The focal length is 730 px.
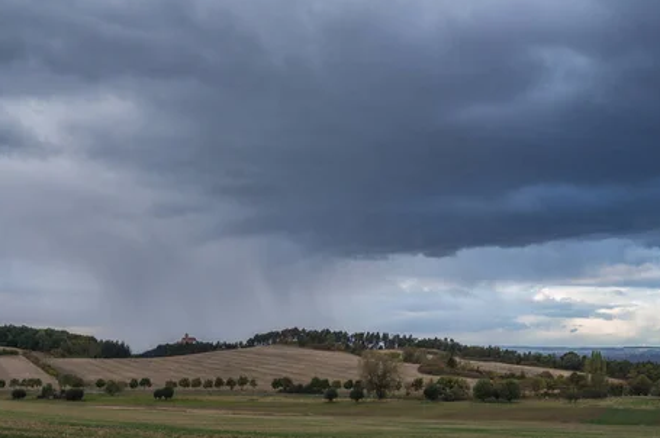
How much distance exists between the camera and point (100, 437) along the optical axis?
3411 cm

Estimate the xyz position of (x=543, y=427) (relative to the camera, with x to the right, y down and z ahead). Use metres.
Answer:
(21.73, 21.29, 74.64)

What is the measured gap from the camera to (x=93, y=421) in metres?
53.4

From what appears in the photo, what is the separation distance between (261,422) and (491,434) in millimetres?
20951

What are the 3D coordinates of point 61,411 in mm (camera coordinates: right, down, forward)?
(-25785, 18507, 69111)

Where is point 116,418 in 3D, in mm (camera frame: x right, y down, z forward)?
(-18048, 16916, 60982)

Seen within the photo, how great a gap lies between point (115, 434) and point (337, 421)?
4095 centimetres

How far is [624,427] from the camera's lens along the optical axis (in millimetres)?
78061

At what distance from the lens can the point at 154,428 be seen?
159ft

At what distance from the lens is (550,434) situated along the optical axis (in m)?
61.0

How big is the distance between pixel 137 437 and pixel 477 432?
34.2 m

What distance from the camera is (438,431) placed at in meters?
62.0

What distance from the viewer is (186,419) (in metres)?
66.0

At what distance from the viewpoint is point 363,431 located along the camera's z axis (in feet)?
188

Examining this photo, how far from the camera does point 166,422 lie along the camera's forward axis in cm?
5883

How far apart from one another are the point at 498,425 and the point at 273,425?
25.9 metres
